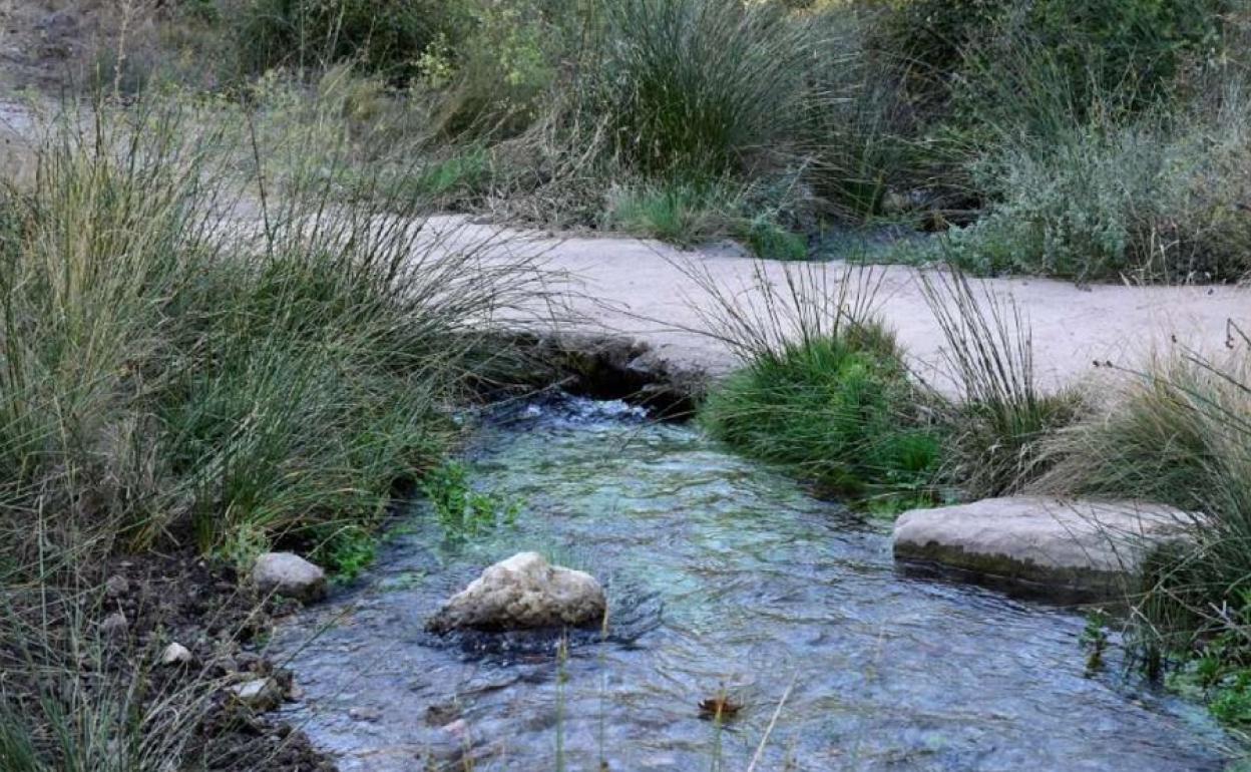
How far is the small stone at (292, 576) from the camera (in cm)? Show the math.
Opposite edges: (251, 567), (326, 585)
Real size ≈ 22.7 cm
Size in the image = √((326 − 251)² + (585 − 567)²) = 77 px
Focal length ≈ 1540 px
Depth = focal length × real size / size in the image = 1540 × 22.7 / 77 = 454.0 cm
